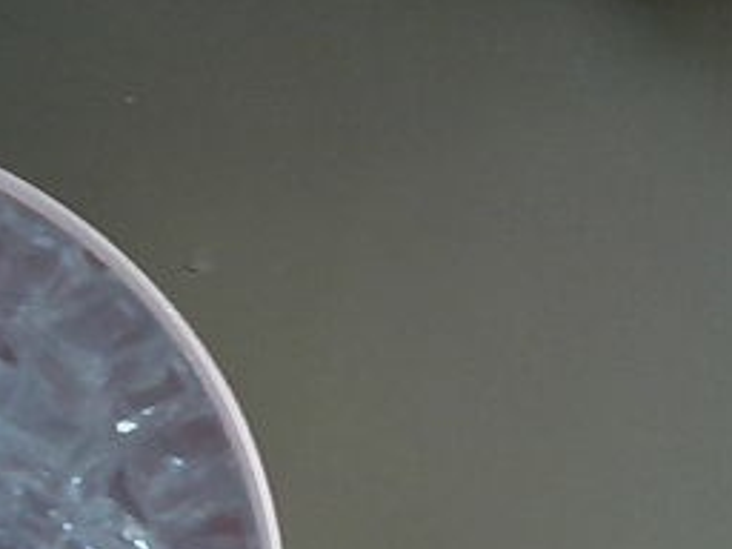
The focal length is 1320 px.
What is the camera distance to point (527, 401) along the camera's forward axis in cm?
34.8

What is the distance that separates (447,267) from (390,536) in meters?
0.074

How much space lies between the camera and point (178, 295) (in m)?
0.357

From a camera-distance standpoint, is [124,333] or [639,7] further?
[639,7]

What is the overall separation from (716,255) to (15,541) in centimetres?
18.7

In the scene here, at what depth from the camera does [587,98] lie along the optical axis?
346 mm

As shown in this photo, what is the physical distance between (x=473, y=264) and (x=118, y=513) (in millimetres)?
113

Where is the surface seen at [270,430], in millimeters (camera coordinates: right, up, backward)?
(-25, -42, -356)

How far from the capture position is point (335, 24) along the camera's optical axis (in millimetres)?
352

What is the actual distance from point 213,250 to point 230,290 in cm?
1.2

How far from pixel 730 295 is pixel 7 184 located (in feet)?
0.607

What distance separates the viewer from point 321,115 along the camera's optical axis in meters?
0.353

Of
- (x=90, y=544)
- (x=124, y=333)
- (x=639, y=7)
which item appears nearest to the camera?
(x=124, y=333)

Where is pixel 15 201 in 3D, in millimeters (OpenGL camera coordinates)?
(-69, 14, -270)

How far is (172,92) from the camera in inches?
14.03

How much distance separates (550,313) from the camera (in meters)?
0.347

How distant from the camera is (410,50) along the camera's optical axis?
350 mm

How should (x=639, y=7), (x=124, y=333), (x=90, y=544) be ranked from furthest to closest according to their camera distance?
(x=639, y=7), (x=90, y=544), (x=124, y=333)

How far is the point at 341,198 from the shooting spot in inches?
13.88

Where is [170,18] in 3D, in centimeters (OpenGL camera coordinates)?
(-5.1, 6.7, -35.6)

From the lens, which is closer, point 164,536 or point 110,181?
point 164,536

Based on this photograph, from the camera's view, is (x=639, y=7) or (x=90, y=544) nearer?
(x=90, y=544)

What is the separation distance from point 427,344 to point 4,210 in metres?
0.119
